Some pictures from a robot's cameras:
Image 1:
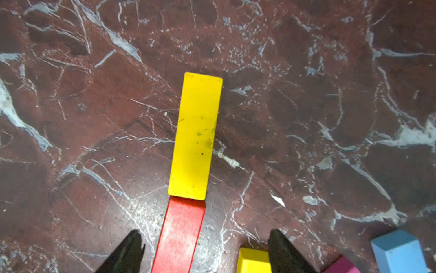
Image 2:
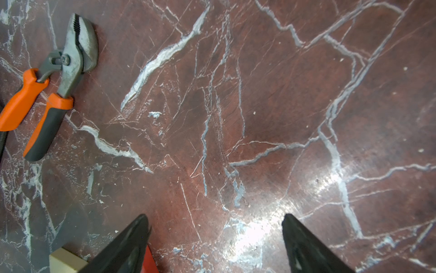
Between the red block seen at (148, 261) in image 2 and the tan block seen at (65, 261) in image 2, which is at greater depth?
tan block
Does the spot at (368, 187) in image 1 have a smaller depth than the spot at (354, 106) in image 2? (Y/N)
N
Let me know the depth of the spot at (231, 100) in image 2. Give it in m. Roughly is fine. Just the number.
0.13
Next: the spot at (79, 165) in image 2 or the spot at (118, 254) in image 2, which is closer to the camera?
spot at (118, 254) in image 2
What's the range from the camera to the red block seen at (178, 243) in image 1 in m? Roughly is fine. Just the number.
0.15
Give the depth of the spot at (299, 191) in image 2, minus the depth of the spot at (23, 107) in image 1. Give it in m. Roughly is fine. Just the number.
-0.02
